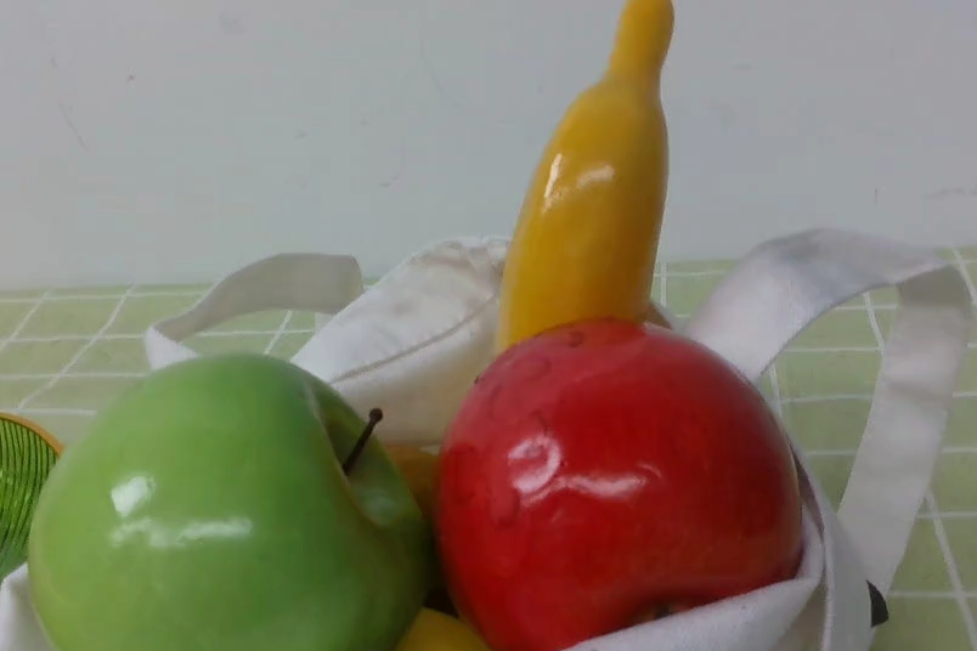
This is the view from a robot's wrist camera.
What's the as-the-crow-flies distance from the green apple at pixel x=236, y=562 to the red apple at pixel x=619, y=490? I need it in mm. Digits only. 74
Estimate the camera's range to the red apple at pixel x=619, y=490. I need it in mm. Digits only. 206
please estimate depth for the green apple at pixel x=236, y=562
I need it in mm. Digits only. 209
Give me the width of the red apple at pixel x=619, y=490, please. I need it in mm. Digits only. 73
